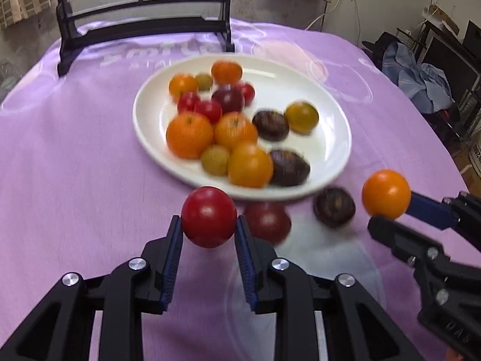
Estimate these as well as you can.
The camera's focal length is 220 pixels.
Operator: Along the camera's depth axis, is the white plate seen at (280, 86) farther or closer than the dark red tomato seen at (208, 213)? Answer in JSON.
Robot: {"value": "farther"}
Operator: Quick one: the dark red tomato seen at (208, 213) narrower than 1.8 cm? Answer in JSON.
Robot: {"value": false}
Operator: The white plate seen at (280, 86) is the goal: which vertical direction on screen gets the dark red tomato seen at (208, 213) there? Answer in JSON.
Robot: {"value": "up"}
